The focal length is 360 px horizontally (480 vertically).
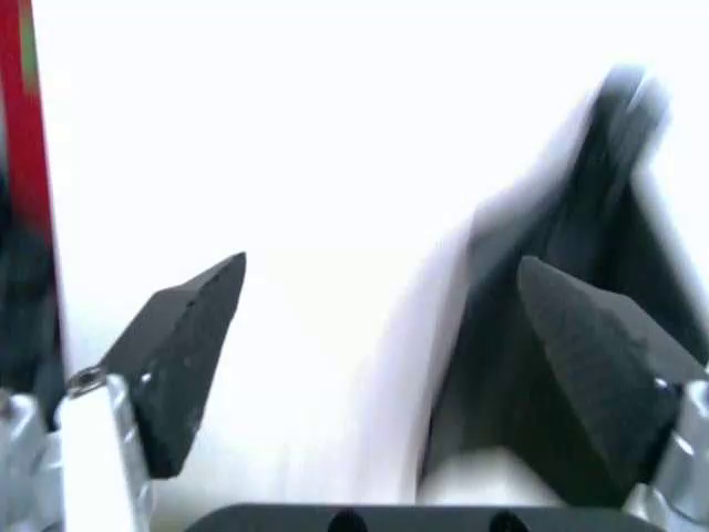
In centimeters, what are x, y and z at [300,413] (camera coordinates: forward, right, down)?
(48.0, -7.0, 14.5)

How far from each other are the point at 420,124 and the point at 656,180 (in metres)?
0.283

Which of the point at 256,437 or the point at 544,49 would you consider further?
the point at 256,437

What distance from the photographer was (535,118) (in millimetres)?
402

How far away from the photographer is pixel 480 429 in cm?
43.0

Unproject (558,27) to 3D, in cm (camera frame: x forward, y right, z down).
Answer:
(38.3, 22.0, -19.4)

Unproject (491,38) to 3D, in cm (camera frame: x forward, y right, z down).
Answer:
(38.4, 14.8, -18.5)

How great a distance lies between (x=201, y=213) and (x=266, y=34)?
0.164 meters

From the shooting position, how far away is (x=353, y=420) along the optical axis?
482 mm

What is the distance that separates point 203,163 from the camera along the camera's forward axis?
1.313ft

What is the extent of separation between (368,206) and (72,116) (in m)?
0.319

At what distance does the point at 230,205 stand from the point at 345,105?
156 mm

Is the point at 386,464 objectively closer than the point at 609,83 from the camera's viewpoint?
No

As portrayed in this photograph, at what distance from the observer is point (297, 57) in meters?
0.383

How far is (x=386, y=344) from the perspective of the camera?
459 millimetres

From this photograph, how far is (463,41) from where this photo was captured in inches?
15.12

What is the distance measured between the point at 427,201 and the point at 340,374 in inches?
7.76

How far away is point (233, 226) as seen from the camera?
42.0cm

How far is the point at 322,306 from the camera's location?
0.447 metres

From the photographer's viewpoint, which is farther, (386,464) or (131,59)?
(386,464)
